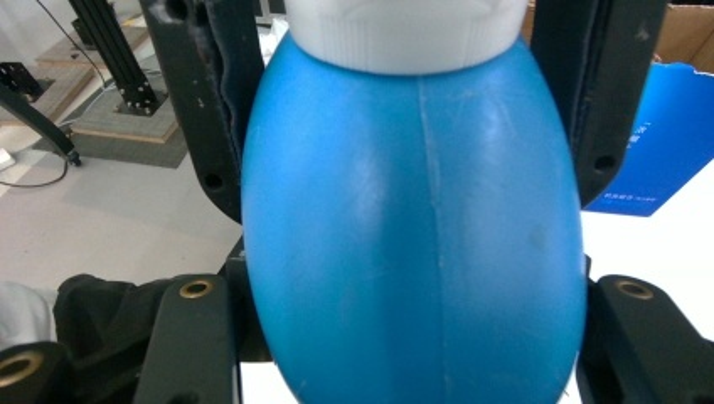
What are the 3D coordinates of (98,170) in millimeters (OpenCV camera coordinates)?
(-925, -110, 1303)

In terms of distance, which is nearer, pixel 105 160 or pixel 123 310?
pixel 123 310

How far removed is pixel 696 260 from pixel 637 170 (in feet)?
0.342

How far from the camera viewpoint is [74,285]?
1.311ft

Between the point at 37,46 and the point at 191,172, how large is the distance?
1.283 metres

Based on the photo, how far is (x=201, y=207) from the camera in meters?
1.206

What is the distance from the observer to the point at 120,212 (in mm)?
1191

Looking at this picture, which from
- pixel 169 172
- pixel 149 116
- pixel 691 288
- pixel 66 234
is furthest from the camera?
pixel 149 116

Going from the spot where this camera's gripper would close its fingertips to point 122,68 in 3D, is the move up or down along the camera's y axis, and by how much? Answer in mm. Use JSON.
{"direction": "up", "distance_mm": 503}

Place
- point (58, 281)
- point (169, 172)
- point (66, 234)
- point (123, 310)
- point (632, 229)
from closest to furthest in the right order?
point (632, 229)
point (123, 310)
point (58, 281)
point (66, 234)
point (169, 172)

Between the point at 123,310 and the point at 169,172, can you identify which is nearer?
the point at 123,310

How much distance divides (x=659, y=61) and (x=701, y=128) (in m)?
0.093

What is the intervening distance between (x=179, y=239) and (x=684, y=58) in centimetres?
119.1

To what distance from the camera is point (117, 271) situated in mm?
1066

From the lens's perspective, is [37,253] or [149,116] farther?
[149,116]

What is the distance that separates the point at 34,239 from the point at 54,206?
0.131m

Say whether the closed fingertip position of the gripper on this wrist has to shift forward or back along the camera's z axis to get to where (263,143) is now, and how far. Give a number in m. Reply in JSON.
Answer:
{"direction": "back", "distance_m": 0.054}

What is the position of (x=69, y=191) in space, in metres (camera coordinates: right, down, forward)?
(-0.982, -0.036, 1.244)

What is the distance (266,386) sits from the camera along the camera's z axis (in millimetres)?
268

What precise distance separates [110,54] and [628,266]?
5.266 ft

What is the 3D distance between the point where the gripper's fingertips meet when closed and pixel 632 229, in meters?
0.358

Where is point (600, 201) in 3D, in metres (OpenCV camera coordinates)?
(0.239, 0.000, 0.357)

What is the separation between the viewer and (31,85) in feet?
4.970

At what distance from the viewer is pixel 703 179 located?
1.312 ft

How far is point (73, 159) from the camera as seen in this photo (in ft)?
4.242

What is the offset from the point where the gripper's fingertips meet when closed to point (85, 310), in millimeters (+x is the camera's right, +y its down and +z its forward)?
(-292, 107, 267)

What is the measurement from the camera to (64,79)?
5.241 feet
